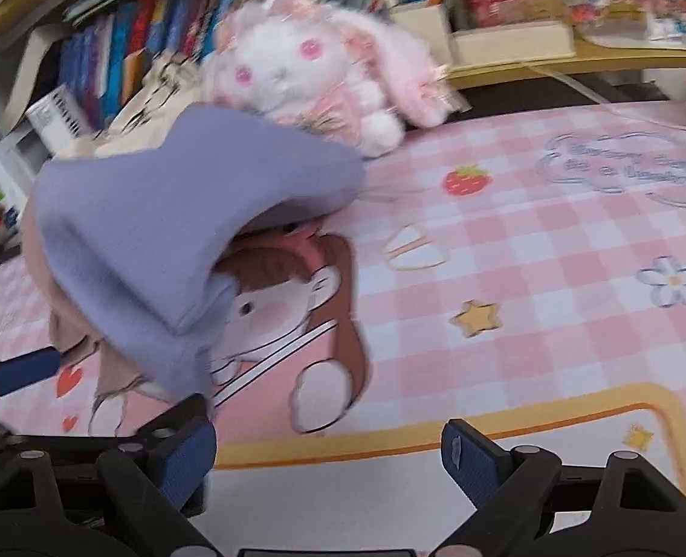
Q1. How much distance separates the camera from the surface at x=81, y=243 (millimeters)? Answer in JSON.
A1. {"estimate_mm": 286}

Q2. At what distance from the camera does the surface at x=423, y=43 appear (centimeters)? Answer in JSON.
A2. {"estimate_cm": 39.1}

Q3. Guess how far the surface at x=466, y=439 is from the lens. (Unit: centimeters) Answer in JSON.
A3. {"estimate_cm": 11.1}

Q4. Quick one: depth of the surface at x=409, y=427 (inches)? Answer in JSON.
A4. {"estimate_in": 8.3}

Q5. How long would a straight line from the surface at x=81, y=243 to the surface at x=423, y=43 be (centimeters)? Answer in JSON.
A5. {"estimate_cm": 34.9}

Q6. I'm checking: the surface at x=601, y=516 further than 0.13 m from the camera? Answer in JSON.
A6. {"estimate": false}

